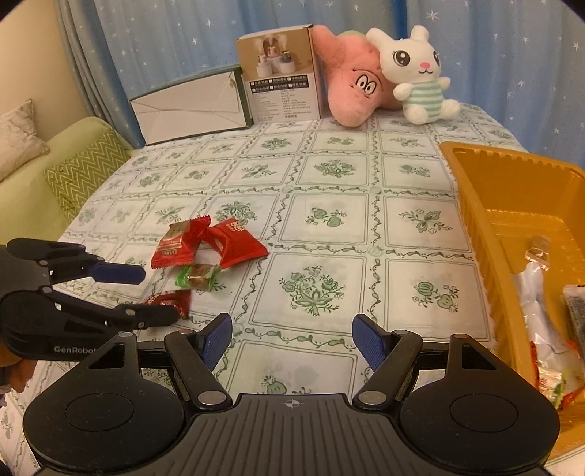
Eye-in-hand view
viewer distance to the tray near 471,205 (millimetres): 160
range to the spot at pixel 291,388 (millimetres): 162
camera-to-spot at pixel 456,363 distance (millimetres): 65
the spot at pixel 508,350 depth (from camera) (millimetres): 113
